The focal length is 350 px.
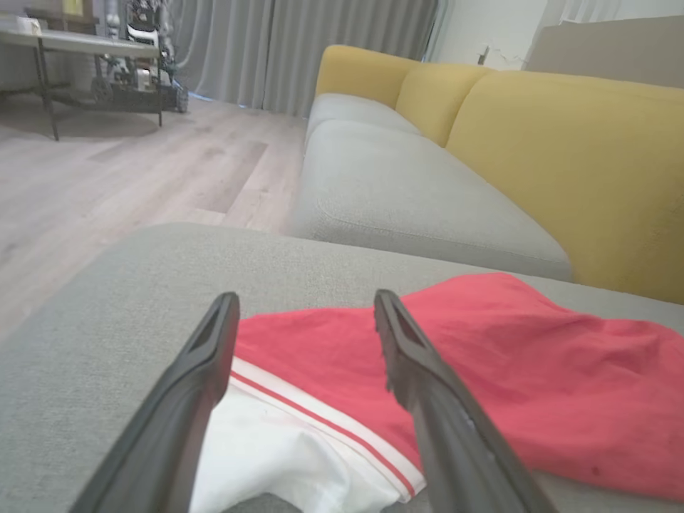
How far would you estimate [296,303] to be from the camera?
33.3 centimetres

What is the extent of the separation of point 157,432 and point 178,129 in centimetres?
259.3

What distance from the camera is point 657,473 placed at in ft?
0.777

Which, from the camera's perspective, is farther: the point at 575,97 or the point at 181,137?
the point at 181,137

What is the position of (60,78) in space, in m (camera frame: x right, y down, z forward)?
(-2.223, -1.421, 2.525)

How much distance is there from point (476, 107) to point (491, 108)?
0.127 meters

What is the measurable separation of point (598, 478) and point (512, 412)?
0.061 meters

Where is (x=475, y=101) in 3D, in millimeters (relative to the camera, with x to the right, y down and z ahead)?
(530, -620, 1471)

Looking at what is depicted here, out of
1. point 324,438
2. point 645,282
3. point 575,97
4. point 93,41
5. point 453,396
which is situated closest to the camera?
point 453,396

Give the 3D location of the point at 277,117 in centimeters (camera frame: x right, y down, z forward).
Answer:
(-62.8, -135.3, 339.0)

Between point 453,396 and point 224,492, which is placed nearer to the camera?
point 453,396

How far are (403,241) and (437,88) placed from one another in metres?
1.523

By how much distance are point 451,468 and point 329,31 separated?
3.927m

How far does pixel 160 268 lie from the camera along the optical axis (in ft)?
1.132

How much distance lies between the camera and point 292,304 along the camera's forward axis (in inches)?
12.96

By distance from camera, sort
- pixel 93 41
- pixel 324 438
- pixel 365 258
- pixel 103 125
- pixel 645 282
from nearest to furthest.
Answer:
1. pixel 324 438
2. pixel 365 258
3. pixel 645 282
4. pixel 93 41
5. pixel 103 125

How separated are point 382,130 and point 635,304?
110.5 centimetres

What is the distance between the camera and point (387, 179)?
0.833 meters

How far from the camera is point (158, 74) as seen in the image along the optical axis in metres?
2.337

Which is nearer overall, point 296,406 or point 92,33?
point 296,406

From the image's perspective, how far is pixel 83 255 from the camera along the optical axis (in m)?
0.922

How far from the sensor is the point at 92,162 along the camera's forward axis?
58.45 inches

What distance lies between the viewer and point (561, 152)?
3.021ft
